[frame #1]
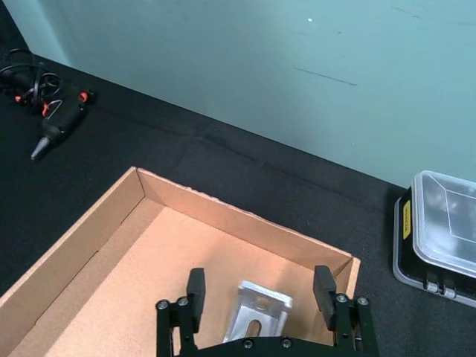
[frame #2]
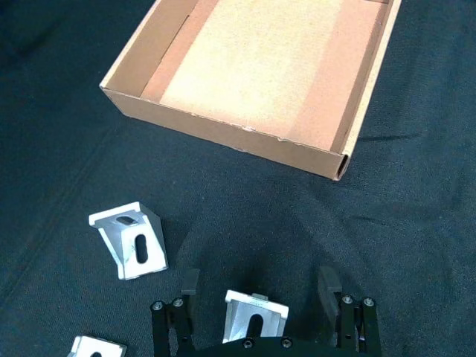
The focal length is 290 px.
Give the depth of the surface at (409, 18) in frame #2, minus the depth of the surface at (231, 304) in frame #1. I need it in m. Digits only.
0.052
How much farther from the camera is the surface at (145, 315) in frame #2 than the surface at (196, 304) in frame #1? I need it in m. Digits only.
0.066
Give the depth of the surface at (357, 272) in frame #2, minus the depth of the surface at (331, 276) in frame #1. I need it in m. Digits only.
0.044
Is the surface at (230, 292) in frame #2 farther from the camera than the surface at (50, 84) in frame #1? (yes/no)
No.
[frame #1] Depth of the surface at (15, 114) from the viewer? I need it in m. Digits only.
0.354
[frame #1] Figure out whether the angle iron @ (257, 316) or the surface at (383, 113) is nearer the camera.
angle iron @ (257, 316)
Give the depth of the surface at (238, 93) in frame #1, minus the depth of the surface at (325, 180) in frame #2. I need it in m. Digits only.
0.436
